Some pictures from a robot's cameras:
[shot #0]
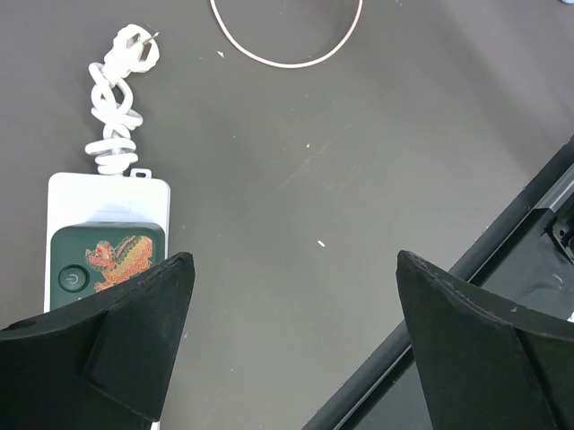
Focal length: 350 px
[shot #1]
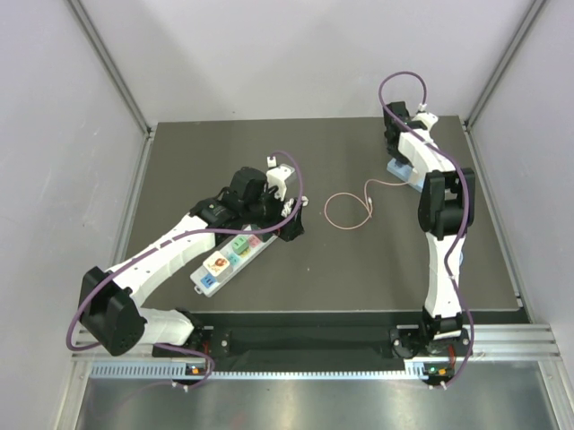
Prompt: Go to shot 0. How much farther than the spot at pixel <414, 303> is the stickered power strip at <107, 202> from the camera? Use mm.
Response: Depth difference is 121 mm.

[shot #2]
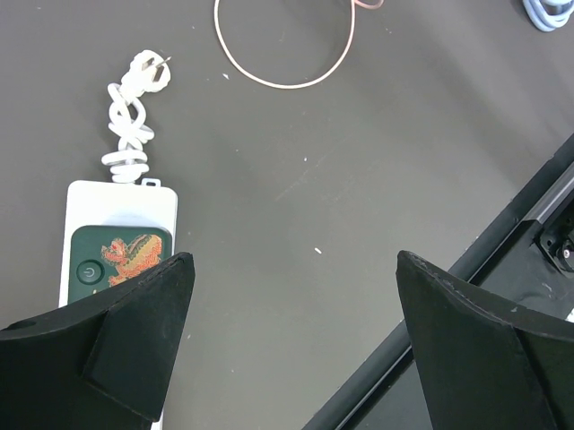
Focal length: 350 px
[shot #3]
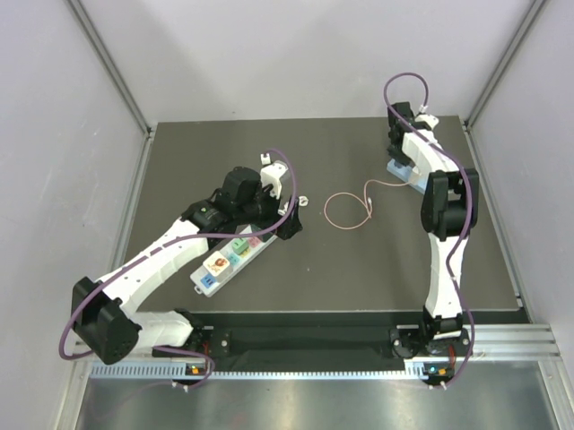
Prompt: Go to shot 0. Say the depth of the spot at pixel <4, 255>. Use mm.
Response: About 257 mm from the camera.

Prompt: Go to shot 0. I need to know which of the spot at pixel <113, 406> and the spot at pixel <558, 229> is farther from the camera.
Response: The farther one is the spot at pixel <558, 229>.

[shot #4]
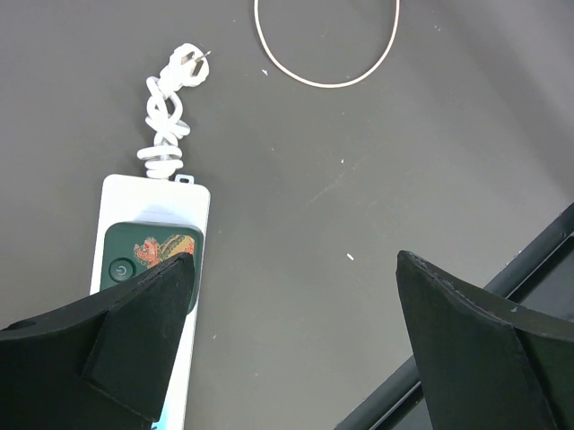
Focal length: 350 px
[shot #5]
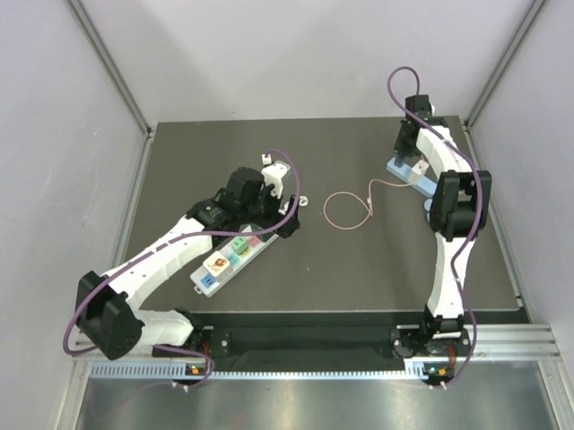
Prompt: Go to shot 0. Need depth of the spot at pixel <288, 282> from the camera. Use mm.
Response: About 316 mm.

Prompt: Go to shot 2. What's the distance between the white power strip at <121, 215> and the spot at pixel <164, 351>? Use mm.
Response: About 183 mm.

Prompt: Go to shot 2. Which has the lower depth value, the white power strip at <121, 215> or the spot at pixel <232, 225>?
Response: Going with the white power strip at <121, 215>.

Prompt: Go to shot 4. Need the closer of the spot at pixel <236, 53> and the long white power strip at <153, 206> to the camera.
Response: The nearer one is the long white power strip at <153, 206>.

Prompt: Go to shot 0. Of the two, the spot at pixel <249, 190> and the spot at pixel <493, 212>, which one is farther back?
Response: the spot at pixel <493, 212>

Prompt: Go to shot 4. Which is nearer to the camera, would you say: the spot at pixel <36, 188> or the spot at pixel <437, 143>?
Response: The spot at pixel <36, 188>, by the look of it.

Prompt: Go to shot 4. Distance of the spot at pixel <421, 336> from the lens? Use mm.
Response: Roughly 118 mm from the viewpoint.

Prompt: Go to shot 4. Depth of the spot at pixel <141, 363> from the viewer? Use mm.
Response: That's 100 mm.

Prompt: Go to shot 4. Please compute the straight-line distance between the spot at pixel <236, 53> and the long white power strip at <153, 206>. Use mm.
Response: Estimated: 154 mm.

